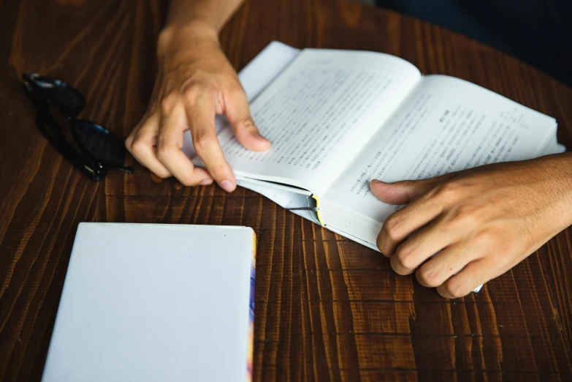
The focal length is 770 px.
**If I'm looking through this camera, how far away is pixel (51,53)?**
Roughly 61.4 centimetres.

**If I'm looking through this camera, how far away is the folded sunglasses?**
Roughly 54.6 centimetres.

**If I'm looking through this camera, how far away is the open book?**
Roughly 53.2 centimetres.

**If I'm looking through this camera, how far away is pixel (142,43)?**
Roughly 62.0 centimetres.

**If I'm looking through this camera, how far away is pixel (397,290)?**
Roughly 46.9 centimetres.

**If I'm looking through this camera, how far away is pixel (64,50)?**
Roughly 61.7 centimetres.

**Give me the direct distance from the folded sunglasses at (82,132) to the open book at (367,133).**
Roughly 20.3 centimetres.

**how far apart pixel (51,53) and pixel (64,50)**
Roughly 1.0 centimetres.

